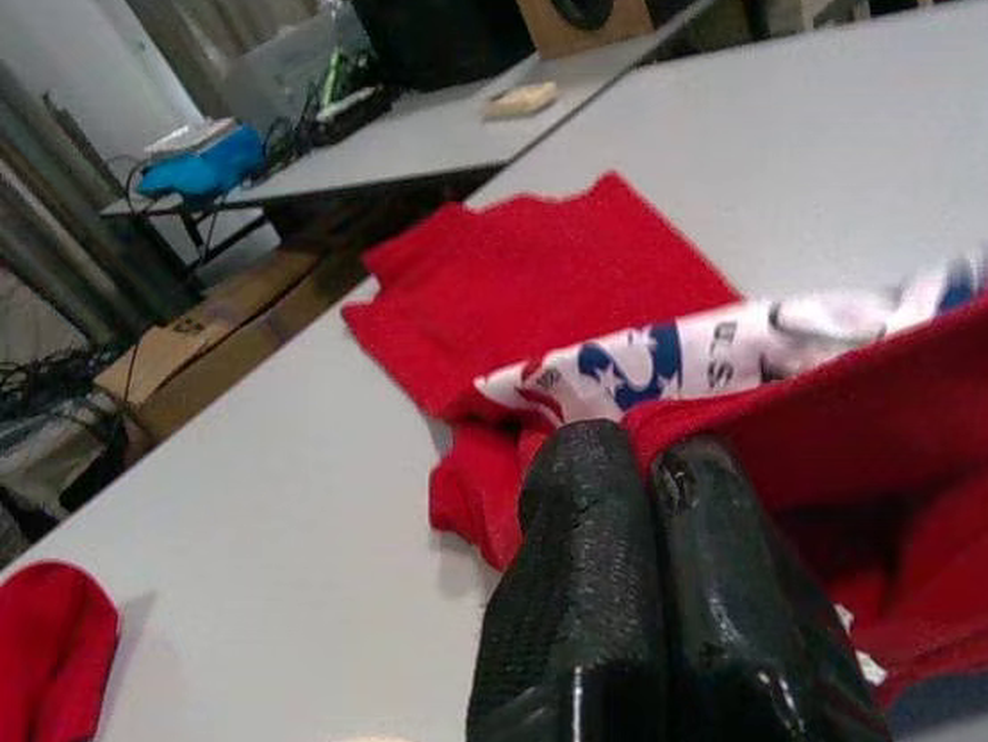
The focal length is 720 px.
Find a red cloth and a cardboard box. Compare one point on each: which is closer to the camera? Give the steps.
Red cloth: at (57, 616), depth ≈ 35.1 cm
Cardboard box: at (191, 357), depth ≈ 107.1 cm
Depths: 35.1 < 107.1
Closer: red cloth
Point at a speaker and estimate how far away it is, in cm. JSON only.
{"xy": [573, 9], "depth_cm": 91.7}
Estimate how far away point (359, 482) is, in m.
0.390
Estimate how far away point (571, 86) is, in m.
0.840
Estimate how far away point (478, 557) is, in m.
0.308
